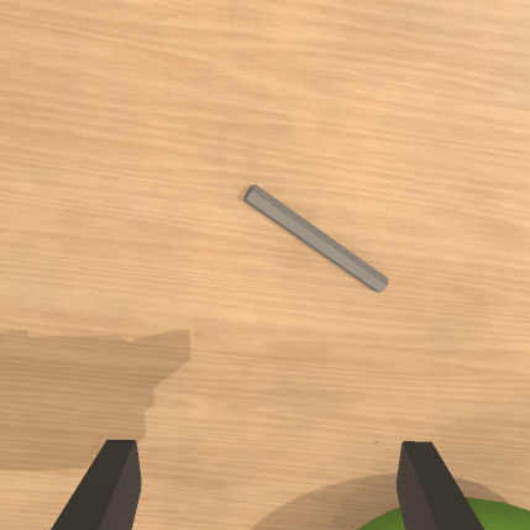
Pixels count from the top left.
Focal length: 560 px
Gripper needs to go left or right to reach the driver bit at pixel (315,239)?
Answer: right
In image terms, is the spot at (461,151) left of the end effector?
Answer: no
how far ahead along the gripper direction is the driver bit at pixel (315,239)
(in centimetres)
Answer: ~9.5 cm
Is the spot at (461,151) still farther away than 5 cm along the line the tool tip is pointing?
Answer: yes
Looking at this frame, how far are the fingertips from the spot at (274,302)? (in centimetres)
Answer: ~10.3 cm
